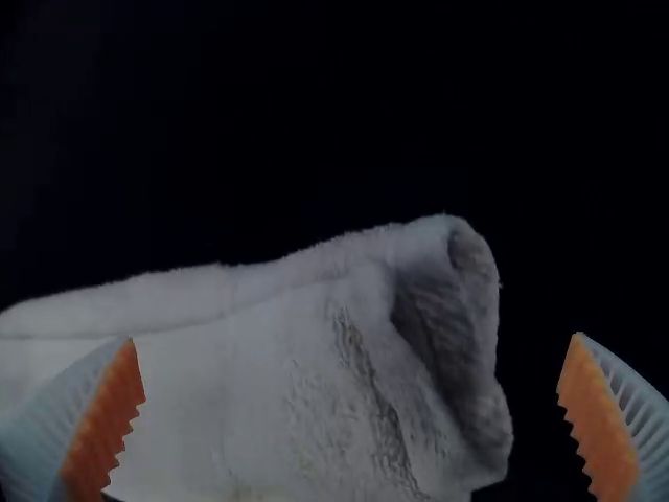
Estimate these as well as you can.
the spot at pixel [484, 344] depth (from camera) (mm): 155
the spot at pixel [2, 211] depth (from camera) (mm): 359
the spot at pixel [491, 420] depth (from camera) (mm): 156
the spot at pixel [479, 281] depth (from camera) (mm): 156
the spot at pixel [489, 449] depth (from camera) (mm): 157
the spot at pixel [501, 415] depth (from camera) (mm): 156
